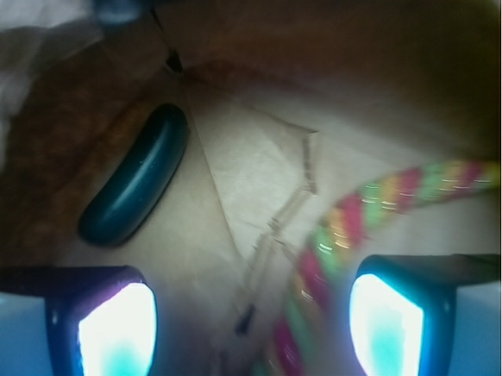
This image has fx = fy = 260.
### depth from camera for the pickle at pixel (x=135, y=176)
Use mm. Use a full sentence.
The camera is separated from the pickle at pixel (x=135, y=176) by 116 millimeters.

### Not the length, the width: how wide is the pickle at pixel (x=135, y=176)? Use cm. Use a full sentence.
The physical width of the pickle at pixel (x=135, y=176) comes out to 2.3 centimeters.

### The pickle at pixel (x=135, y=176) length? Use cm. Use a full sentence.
The estimate for the length of the pickle at pixel (x=135, y=176) is 7.5 centimeters.

